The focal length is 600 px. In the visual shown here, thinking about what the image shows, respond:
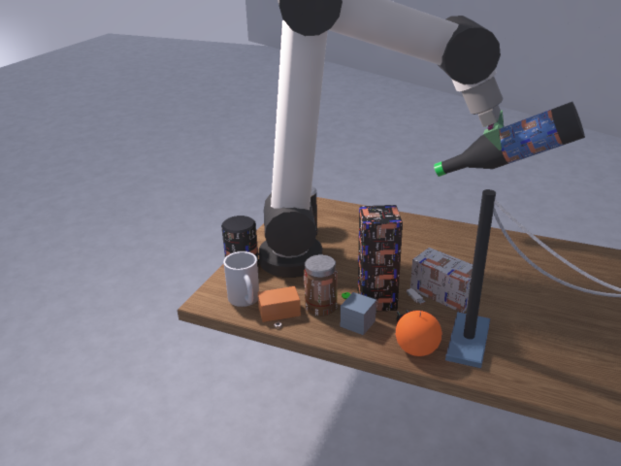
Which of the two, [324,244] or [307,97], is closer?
[307,97]

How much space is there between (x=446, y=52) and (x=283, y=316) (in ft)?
1.948

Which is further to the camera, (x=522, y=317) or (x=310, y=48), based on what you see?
(x=522, y=317)

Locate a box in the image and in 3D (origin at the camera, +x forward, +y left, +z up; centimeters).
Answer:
[379,254], at (111.9, -13.0, -4.1)

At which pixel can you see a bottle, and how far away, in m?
(520, 141), 1.200 m

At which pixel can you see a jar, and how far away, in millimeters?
(320,285), 1134 millimeters

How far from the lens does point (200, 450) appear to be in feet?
5.655

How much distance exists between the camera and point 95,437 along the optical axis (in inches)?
69.91

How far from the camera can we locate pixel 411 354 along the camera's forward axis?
41.80 inches

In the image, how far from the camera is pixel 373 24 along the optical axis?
1085mm

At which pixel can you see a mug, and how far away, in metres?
(242, 279), 1.177 metres

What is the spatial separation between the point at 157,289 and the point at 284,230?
4.346 feet

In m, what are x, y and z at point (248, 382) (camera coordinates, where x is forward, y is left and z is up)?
(1.954, 0.201, -0.489)

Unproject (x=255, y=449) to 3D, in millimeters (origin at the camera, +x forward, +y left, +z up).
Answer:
(1722, 158, -624)

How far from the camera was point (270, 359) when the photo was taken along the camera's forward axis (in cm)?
204.8

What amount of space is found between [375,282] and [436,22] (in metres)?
0.504

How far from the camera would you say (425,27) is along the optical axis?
3.652 feet

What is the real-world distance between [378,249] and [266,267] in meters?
0.297

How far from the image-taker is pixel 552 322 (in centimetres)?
114.3

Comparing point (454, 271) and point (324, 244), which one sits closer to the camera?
point (454, 271)

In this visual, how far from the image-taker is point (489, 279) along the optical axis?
4.175 feet
